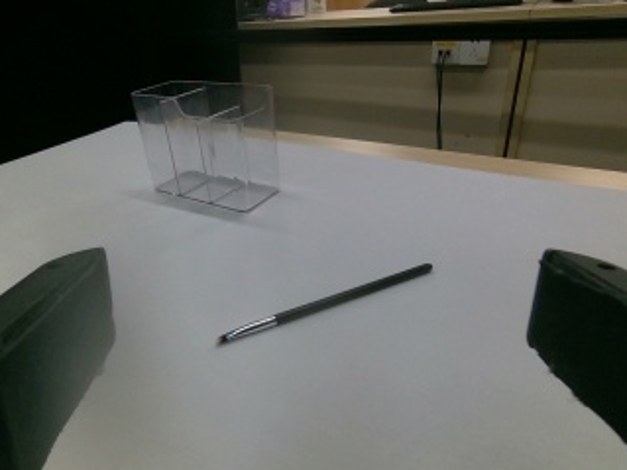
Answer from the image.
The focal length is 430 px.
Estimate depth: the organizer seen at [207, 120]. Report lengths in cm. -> 35.6
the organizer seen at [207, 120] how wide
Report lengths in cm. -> 13.1
